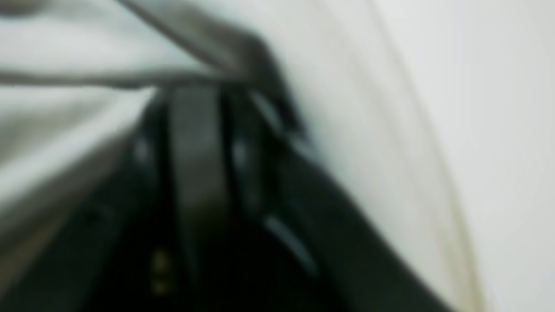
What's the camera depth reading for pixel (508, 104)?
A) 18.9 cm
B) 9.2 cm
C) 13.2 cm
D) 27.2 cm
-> B)
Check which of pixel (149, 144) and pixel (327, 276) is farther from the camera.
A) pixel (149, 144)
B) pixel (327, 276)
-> A)
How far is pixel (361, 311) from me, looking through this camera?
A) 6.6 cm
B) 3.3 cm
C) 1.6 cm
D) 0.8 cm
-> A)
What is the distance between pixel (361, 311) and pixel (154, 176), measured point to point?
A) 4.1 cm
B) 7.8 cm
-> A)
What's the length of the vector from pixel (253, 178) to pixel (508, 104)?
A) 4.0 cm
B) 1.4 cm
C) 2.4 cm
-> A)
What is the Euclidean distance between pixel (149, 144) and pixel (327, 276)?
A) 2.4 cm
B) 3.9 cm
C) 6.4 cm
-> B)
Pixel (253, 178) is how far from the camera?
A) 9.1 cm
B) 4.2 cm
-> A)
